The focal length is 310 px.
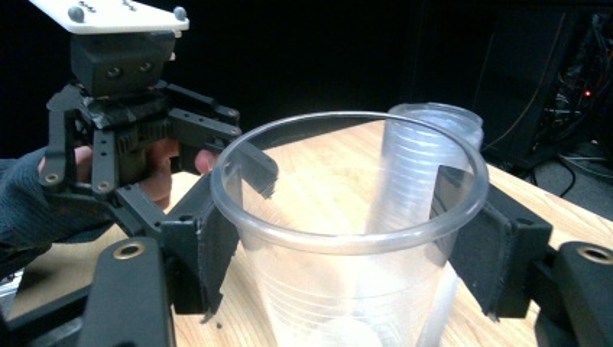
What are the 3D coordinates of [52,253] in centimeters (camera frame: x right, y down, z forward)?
(-28.0, 8.8, 34.5)

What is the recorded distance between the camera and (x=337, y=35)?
1.097m

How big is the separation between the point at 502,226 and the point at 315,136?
64 millimetres

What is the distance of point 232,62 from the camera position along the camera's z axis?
90.8 centimetres

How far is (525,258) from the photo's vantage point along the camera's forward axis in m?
0.067

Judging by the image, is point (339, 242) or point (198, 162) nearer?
point (339, 242)

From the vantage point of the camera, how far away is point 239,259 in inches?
12.99

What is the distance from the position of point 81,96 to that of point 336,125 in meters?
0.166

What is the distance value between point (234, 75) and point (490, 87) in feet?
3.334

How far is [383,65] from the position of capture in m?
1.300

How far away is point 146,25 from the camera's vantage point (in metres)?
0.172

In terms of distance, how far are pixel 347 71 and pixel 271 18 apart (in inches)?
14.97

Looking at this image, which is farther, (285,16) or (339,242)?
(285,16)

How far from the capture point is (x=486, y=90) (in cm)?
127.4

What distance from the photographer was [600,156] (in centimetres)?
158.7

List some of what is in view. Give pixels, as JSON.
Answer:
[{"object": "clear cup", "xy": [347, 239]}]

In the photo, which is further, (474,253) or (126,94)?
(126,94)

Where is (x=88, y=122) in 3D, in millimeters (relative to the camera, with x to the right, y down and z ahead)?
(-126, -30, 181)
